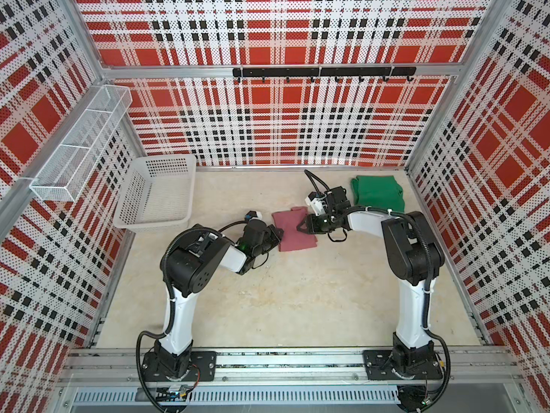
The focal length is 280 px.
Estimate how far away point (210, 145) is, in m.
1.206
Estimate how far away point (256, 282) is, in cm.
90.3
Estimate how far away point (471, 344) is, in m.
0.795
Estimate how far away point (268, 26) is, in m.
0.824
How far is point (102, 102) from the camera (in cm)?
93.3
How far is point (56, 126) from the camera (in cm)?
74.1
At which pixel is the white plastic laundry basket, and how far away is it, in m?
(156, 192), 1.150 m
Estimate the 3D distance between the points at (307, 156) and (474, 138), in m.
0.615
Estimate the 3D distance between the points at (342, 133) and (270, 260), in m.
0.607
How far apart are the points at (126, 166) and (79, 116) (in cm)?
34.3
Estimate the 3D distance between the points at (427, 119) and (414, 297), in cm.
78.0
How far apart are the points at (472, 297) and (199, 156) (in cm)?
116.7
